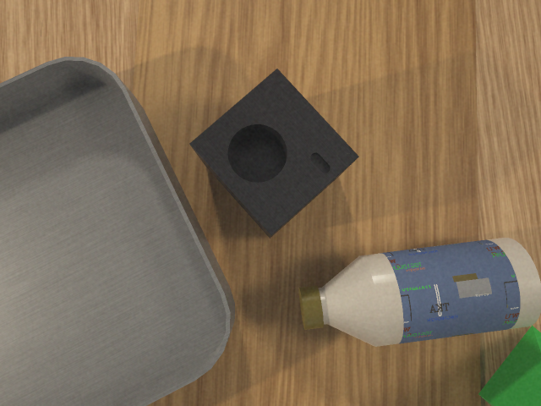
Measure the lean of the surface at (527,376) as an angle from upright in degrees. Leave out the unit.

0

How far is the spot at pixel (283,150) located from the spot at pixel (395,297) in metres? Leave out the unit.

0.12

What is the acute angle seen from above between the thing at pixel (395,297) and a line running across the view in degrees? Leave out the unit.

7

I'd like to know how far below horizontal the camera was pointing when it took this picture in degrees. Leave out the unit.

84

